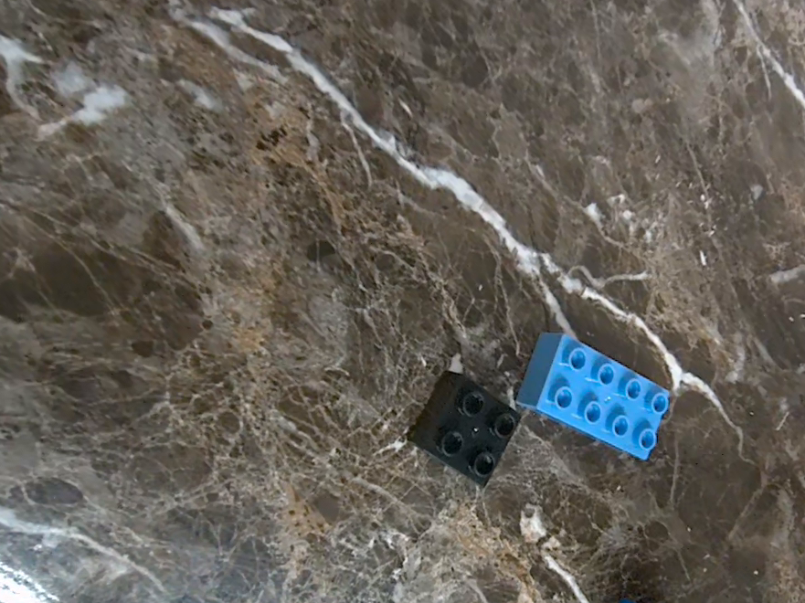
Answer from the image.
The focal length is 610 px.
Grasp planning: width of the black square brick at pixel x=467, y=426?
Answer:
3.6 cm
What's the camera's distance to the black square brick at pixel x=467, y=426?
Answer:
23.7 cm
